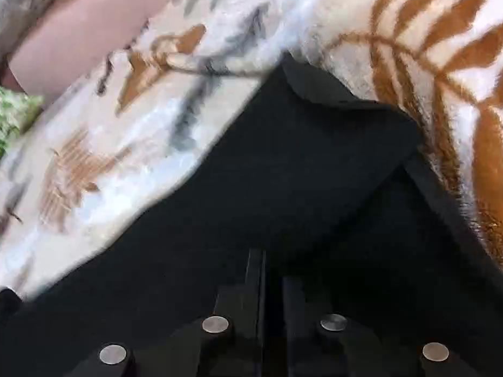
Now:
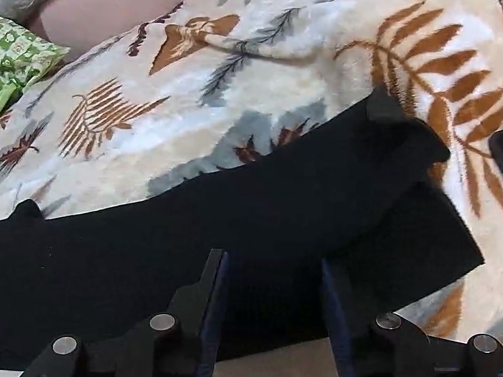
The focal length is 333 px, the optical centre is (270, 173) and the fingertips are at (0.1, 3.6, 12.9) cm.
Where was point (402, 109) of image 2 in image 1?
[428, 130]
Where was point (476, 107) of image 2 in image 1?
out of view
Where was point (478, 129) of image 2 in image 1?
out of view
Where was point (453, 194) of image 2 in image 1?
out of view
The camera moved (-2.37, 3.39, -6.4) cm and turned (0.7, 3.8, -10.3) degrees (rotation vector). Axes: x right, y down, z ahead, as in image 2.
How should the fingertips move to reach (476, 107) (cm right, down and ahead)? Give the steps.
Same point in image 1: out of view, so can't triangulate
Depth by eye: about 17.3 cm
Right of the camera: about 12.7 cm
Down from the camera: about -4.1 cm
From the fingertips = (right, down, depth) - fingertips = (12.7, -4.1, 17.3) - (0.1, 3.6, 12.9) = (12.6, -7.7, 4.4) cm
If I closed now, would that point be between the fingertips? no
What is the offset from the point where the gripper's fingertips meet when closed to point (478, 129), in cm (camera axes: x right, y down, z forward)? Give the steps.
Same point in image 1: out of view, so can't triangulate
Depth by eye: about 17.0 cm
Right of the camera: about 12.5 cm
Down from the camera: about -2.6 cm
From the fingertips = (right, down, depth) - fingertips = (12.5, -2.6, 17.0) - (0.1, 3.6, 12.9) = (12.4, -6.2, 4.1) cm
If I closed now, would that point be between the fingertips? no
